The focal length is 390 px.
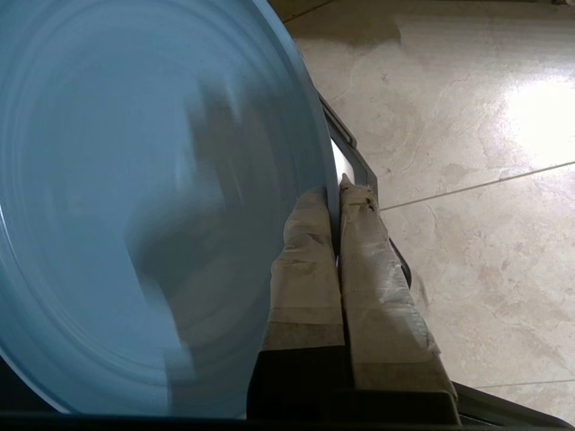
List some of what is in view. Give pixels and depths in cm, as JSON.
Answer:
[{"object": "light-blue plate", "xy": [96, 197], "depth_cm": 18.5}]

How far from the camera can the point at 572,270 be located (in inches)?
21.62

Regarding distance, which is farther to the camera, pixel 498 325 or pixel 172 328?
pixel 498 325

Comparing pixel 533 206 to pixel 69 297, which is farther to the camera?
pixel 533 206

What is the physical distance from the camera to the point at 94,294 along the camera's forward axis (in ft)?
0.621

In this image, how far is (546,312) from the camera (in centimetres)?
57.4

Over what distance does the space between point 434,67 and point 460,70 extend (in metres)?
0.037

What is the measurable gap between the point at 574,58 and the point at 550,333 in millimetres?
402

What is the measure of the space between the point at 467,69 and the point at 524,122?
11.0 centimetres

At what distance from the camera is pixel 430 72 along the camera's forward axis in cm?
55.7

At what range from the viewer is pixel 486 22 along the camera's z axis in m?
0.519

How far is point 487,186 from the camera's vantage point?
0.564 m

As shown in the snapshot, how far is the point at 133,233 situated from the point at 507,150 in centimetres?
54.1

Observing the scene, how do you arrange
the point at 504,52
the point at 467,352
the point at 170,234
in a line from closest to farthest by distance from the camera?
1. the point at 170,234
2. the point at 504,52
3. the point at 467,352

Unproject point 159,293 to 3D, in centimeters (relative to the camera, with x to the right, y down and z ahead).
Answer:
(-6.0, 3.7, 18.4)

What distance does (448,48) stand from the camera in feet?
1.780

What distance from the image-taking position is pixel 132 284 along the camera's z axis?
0.613ft

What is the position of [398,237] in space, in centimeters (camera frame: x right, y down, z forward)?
(18.1, 3.7, 62.5)
